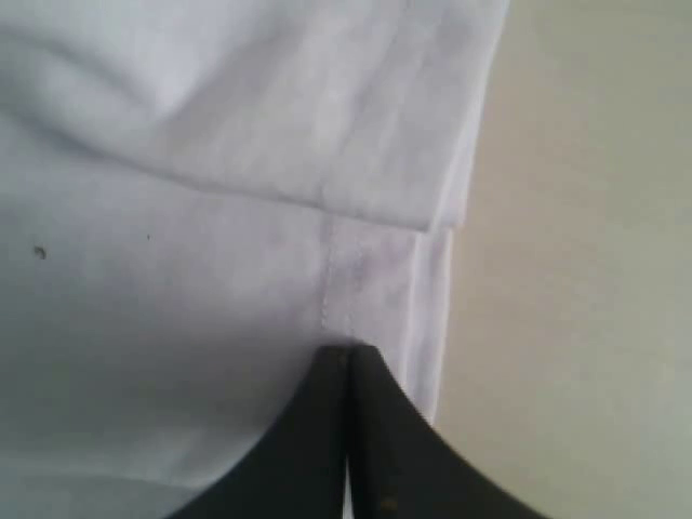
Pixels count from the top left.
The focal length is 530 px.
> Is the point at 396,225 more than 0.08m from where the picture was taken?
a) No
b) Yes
b
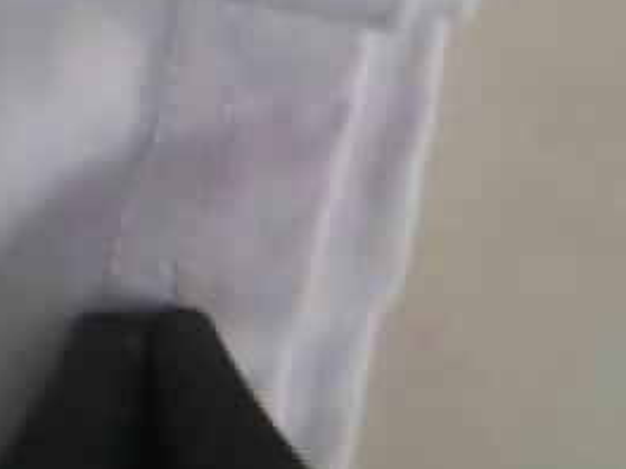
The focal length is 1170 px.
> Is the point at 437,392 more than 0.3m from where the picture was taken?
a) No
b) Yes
a
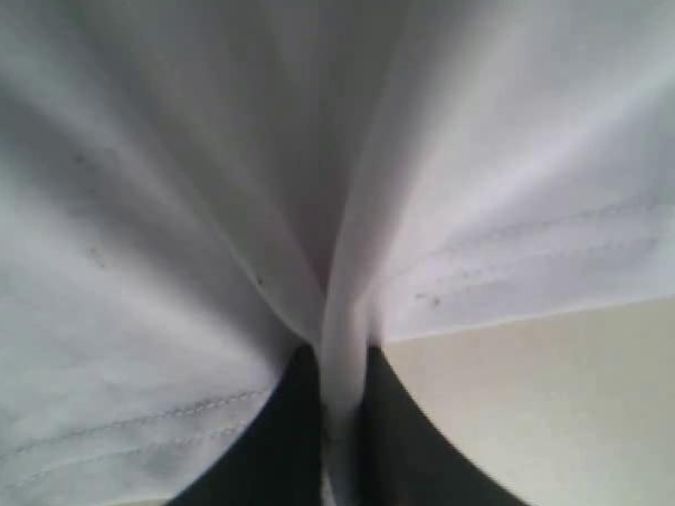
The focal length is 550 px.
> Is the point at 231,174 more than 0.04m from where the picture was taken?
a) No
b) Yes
b
